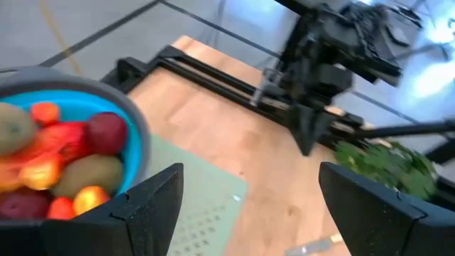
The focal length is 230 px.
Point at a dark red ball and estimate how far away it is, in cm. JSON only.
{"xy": [106, 132], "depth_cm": 24.2}
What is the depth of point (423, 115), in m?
2.417
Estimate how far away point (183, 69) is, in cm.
64.9
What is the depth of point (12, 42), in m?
1.695
